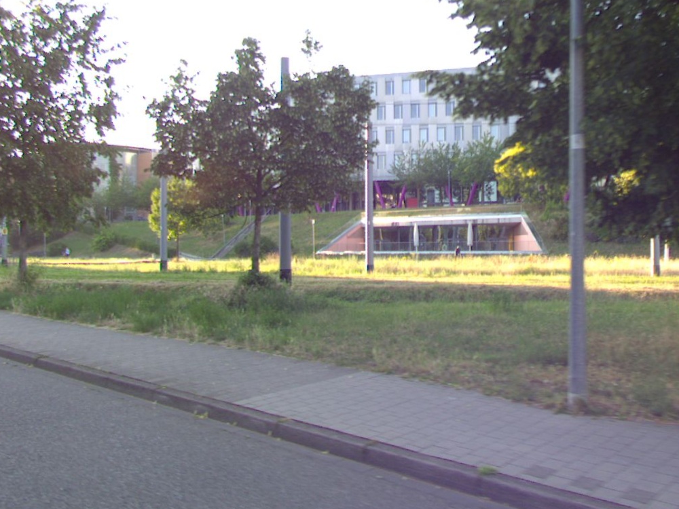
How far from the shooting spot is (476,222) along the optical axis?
7628 cm

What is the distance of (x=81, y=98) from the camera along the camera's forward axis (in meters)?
19.3

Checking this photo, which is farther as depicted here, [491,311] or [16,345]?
[491,311]

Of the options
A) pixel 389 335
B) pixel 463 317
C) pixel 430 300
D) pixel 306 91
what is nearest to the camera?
pixel 389 335

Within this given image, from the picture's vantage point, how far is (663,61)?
5824mm

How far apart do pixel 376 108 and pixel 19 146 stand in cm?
924

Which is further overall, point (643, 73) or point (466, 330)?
point (466, 330)

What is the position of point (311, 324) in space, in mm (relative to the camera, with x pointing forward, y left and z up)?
(11397, 447, -1132)

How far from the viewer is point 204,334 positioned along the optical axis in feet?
34.3

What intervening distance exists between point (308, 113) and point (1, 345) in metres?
7.27

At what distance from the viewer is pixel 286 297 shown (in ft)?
45.8

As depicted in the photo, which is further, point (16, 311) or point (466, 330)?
point (16, 311)

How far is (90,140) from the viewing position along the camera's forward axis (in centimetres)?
2106

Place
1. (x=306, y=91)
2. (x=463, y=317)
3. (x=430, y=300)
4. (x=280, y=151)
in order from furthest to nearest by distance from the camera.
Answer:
1. (x=430, y=300)
2. (x=280, y=151)
3. (x=306, y=91)
4. (x=463, y=317)

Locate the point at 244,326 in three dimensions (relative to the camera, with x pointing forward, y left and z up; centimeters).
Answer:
(1161, 157, -116)

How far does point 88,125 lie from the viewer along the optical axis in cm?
2026

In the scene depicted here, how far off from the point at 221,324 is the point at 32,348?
2624mm

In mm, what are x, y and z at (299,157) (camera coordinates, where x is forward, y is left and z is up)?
(14298, 811, 1972)

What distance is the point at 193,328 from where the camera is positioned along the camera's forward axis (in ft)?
35.6

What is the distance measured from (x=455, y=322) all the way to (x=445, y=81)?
21.1 feet

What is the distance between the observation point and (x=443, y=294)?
58.2 feet

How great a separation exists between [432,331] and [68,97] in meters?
13.7

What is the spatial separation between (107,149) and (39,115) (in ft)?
7.63
